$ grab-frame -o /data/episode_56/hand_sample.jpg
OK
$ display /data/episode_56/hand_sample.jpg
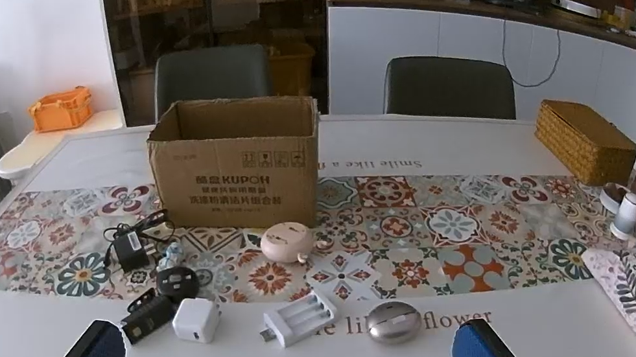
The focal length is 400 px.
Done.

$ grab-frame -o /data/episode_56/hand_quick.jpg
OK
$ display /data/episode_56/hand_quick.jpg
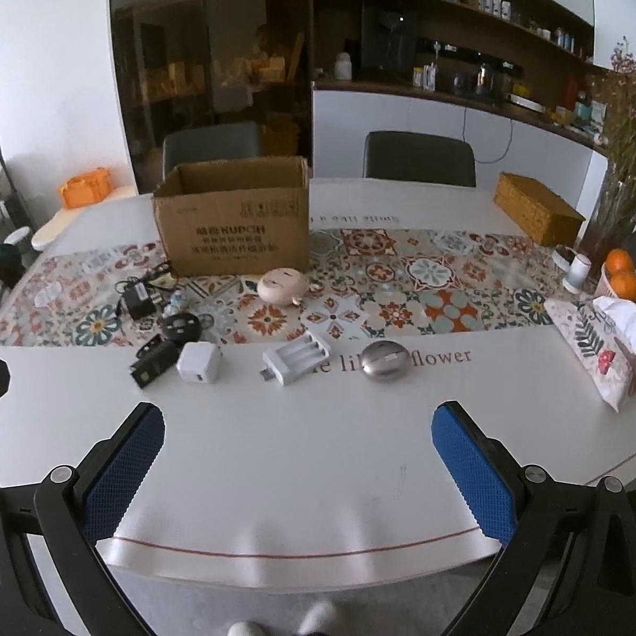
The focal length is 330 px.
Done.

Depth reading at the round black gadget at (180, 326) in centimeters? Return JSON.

{"value_cm": 41.0}

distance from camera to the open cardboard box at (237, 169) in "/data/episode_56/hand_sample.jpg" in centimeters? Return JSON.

{"value_cm": 53.2}

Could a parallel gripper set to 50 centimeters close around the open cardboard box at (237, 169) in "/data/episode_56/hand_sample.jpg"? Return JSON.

{"value": true}

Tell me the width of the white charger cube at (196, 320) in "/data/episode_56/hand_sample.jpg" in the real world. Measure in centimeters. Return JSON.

{"value_cm": 4.9}

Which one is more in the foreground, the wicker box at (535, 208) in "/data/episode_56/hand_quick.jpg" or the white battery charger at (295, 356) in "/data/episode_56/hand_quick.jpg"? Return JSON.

{"value": "white battery charger"}

